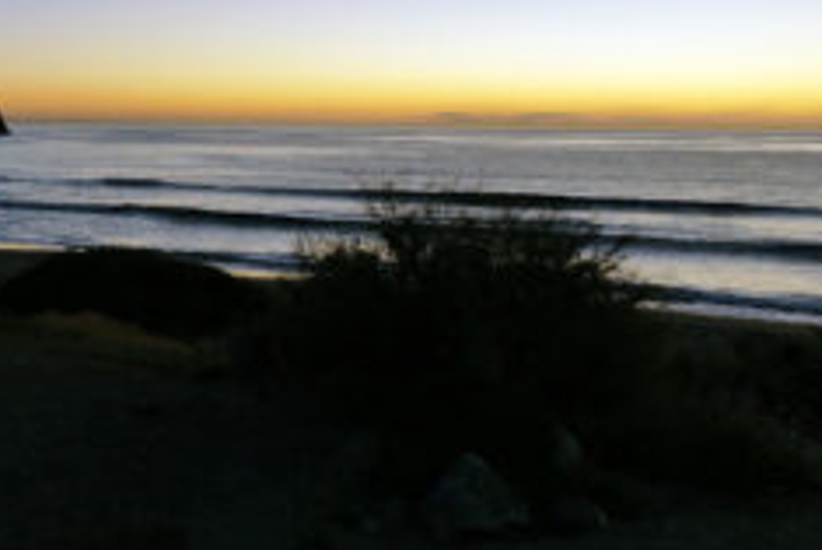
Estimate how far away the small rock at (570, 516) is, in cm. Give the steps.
Edge pixels: (543, 519), (606, 513)
Actual size ≈ 25.6 cm
Size in pixels = sqrt((606 - 543)^2 + (519 - 513)^2) = 63 px
Focal length ≈ 1100 px
Distance from the camera = focal length * actual size / size in pixels = 1100 * 25.6 / 63 = 447.0 cm
